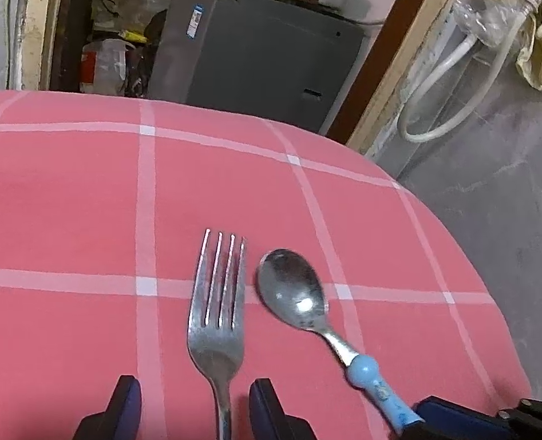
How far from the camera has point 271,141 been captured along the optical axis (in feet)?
0.831

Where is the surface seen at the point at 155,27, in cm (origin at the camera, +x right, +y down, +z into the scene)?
(-41.9, -83.5, 126.8)

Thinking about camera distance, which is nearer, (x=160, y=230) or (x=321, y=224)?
(x=160, y=230)

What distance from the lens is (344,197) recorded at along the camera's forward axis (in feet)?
0.799

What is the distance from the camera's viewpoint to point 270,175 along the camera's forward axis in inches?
8.72

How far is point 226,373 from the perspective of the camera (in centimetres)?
12.6

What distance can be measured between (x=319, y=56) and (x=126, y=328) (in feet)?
3.463

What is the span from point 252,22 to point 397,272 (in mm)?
855

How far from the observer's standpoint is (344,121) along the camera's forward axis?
2.757ft

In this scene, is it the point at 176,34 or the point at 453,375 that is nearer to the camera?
the point at 453,375

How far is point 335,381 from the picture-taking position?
0.144 meters

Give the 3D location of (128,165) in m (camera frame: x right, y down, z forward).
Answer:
(-0.074, -0.032, 0.177)

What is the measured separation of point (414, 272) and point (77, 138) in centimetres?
22.6

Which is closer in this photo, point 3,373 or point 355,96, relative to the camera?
point 3,373

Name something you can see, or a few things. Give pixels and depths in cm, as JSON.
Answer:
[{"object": "pink checked tablecloth", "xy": [29, 197], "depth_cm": 14.1}, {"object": "grey appliance", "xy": [258, 54], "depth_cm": 92.1}, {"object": "metal fork", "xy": [216, 335], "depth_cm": 13.6}, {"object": "spoon", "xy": [292, 289], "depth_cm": 16.0}]

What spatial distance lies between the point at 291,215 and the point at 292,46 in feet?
2.945

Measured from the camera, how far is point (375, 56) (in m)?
0.748

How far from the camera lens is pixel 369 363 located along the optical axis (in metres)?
0.147
